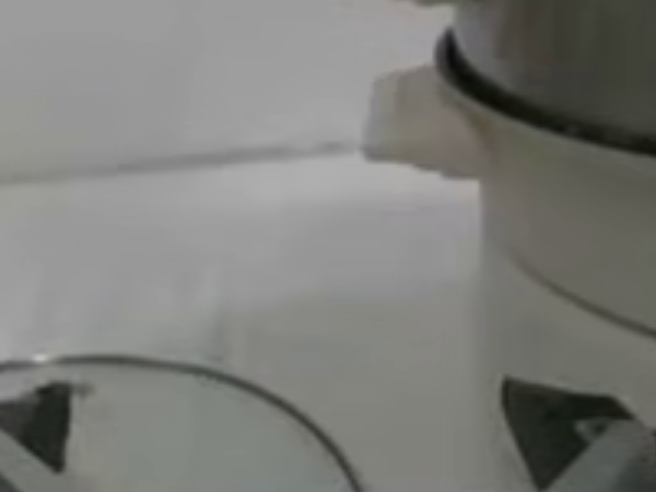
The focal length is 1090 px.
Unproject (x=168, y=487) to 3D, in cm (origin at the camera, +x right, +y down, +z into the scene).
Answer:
(-6.2, 9.1, 41.8)

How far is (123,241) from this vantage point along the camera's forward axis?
655 millimetres

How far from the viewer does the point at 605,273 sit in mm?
320

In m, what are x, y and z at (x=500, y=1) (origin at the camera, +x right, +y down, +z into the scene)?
(0.051, -0.073, 0.324)

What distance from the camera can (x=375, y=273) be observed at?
0.579 metres

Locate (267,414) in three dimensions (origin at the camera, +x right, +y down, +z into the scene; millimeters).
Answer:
(-26, 69, 454)

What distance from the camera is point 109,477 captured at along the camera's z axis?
0.426 meters

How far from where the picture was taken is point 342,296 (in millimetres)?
558

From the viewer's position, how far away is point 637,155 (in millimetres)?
286

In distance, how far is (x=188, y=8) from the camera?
71.9 centimetres

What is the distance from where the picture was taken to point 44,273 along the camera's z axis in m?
0.620

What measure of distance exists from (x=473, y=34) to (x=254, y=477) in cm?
18.5

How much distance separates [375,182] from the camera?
2.313 feet
